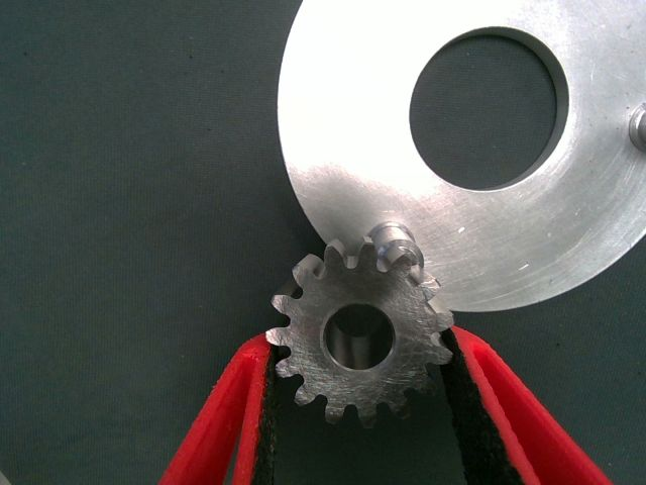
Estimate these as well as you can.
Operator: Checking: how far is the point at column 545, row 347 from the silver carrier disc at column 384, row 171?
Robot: About 3.6 inches
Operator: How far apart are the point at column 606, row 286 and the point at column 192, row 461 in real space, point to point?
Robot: About 5.8 inches
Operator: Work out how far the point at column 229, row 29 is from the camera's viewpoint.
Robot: About 5.0 inches
